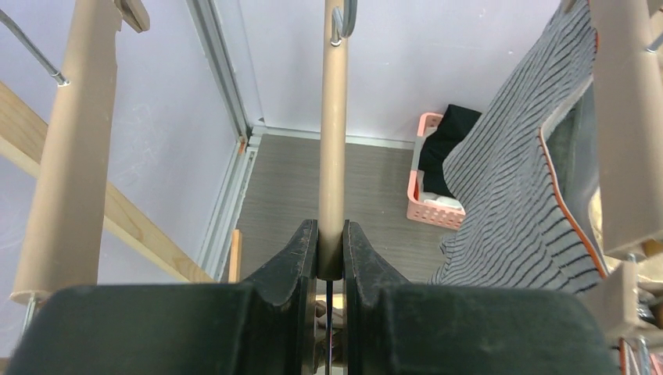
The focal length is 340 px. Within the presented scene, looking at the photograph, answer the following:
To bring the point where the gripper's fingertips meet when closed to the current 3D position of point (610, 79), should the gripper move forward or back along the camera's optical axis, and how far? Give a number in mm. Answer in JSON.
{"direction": "forward", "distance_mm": 19}

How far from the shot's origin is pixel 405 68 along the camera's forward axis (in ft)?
1.948

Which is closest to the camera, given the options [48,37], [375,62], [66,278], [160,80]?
[66,278]

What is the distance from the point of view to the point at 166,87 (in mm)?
477

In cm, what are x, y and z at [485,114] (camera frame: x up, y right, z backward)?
(8.4, 17.3, -37.6)

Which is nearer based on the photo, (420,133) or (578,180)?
(578,180)

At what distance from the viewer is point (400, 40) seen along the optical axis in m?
0.550

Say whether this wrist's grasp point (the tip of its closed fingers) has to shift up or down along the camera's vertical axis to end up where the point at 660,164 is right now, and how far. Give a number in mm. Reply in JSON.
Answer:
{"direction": "up", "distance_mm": 27}

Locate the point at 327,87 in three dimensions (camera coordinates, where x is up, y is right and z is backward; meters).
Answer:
(0.041, -0.001, -0.134)

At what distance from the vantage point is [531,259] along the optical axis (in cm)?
19.2

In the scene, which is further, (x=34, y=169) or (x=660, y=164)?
(x=34, y=169)

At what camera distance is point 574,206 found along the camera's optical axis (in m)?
0.174

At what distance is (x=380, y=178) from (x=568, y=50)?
1.506 feet

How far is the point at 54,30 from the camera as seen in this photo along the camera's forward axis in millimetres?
302

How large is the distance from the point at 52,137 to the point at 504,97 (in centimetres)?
35.8

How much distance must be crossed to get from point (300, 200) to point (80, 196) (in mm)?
529

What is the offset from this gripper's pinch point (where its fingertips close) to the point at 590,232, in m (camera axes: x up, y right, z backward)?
(-0.002, 0.120, -0.002)

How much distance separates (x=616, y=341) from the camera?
0.116 m

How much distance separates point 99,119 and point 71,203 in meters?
0.049

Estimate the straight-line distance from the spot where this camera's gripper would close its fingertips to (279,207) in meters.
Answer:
0.517

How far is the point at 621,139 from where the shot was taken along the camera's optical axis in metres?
0.147

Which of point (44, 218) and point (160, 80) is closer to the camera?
point (44, 218)

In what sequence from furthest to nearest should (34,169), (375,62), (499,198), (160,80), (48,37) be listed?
1. (375,62)
2. (160,80)
3. (48,37)
4. (499,198)
5. (34,169)

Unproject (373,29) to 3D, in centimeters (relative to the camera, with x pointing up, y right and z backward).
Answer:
(25.8, 6.8, -54.1)

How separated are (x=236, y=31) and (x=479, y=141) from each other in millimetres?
436

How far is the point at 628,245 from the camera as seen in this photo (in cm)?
12.5

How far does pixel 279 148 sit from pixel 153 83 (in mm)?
313
